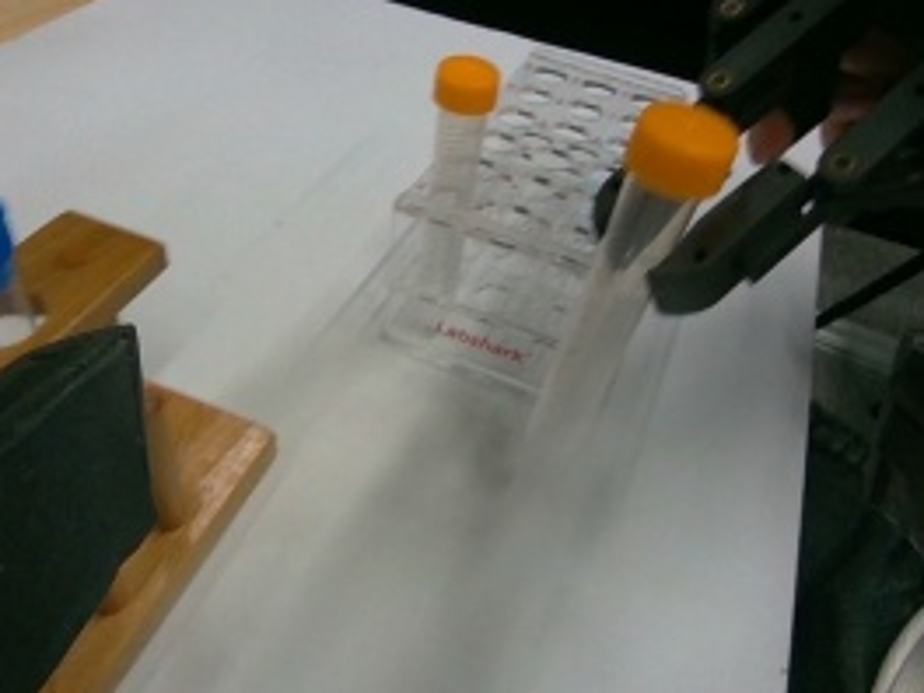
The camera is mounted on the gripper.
Ignore everything else; how wide is the orange cap seen at (x=687, y=138) in millimeters? Answer: 19 mm
